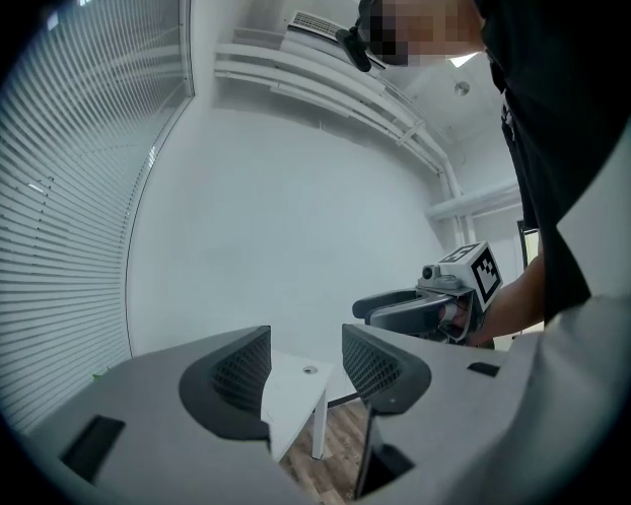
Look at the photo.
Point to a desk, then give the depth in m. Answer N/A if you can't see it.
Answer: <293, 391>, 0.43m
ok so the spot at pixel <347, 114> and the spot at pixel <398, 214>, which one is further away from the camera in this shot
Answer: the spot at pixel <398, 214>
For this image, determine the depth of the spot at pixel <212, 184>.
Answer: 0.91m
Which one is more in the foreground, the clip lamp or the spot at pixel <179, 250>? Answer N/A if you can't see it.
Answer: N/A
